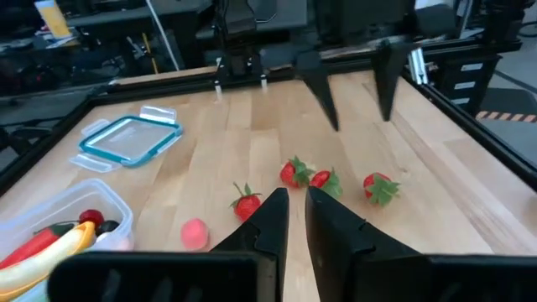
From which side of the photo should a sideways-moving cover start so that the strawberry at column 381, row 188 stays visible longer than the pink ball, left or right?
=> left
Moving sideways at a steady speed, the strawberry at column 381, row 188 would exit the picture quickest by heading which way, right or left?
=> right
